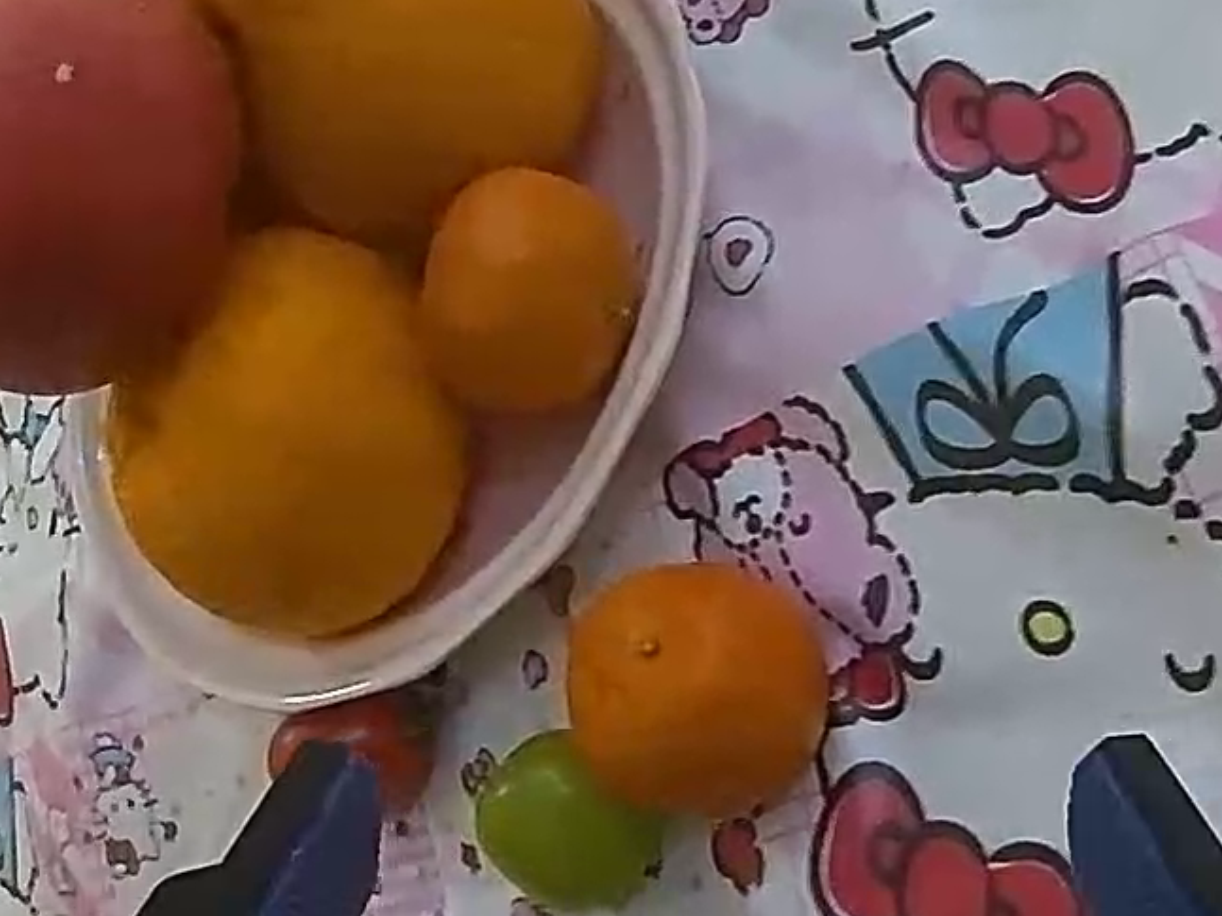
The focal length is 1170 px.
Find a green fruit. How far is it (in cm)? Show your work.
Position in the image: (575, 848)
Edge pixels: (496, 767), (631, 893)
Span in the image = √((631 - 496)² + (893 - 767)²) = 185 px
Actual span ≈ 3.4 cm
Depth = focal length × actual span / span in the image = 1170 × 3.4 / 185 = 21.5 cm
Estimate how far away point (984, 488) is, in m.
0.20
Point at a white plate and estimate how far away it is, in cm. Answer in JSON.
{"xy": [543, 473], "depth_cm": 22.6}
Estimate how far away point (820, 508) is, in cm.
21.0
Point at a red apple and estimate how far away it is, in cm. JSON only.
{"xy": [29, 157], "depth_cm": 15.6}
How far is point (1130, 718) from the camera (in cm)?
17.7
